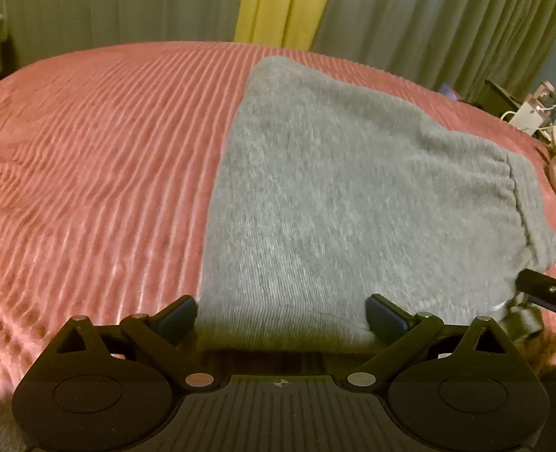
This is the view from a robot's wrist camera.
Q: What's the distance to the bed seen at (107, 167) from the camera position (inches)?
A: 7.7 in
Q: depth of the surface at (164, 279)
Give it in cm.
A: 15.4 cm
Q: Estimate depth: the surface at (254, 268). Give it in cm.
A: 13.1 cm
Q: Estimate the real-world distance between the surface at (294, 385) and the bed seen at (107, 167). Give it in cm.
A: 22.1 cm
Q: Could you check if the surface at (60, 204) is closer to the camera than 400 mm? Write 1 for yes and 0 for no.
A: 1
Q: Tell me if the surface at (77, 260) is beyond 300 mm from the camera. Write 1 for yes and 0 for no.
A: 0
